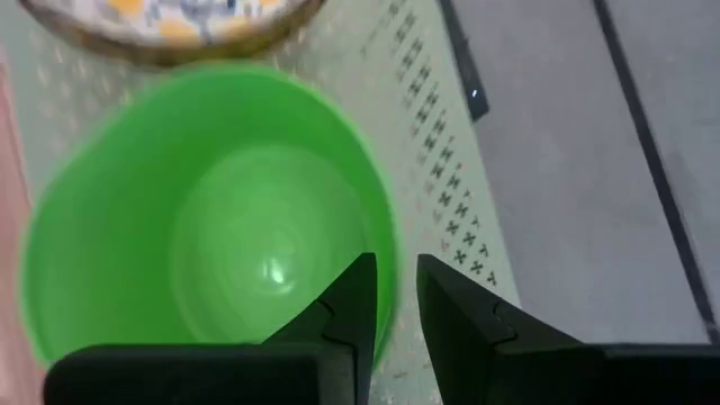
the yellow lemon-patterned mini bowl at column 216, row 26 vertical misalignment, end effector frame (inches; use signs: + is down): -3
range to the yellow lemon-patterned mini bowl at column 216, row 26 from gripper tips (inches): 5
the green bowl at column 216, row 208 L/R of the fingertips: left
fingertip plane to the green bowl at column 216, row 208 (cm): 6
